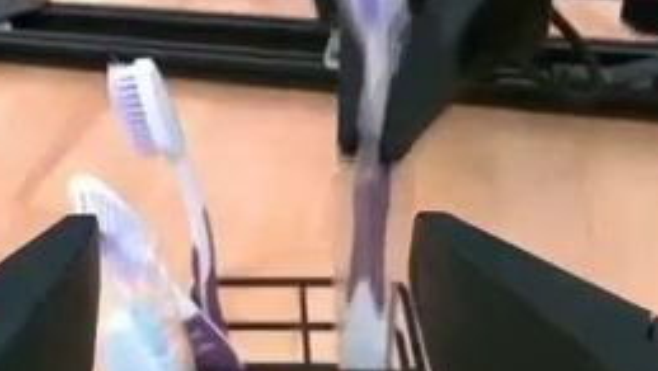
**Looking at this photo, what's the depth of pixel (85,39)? Measure in cm. Roughly is fine. Answer in a sentence.**
It's 60 cm away.

**So how far away from us is pixel (115,148) in this picture? Measure in cm. Roughly is fine. Tell me briefly.**
Approximately 51 cm.

**What's the camera depth reading for pixel (36,41)? Measure in cm. Roughly is fine. Tell me briefly.**
Estimated at 59 cm.

**What is the distance between pixel (85,39) and pixel (628,57), measured point to point? Measure in cm. Roughly is fine. Tell me briefly.**
~38 cm

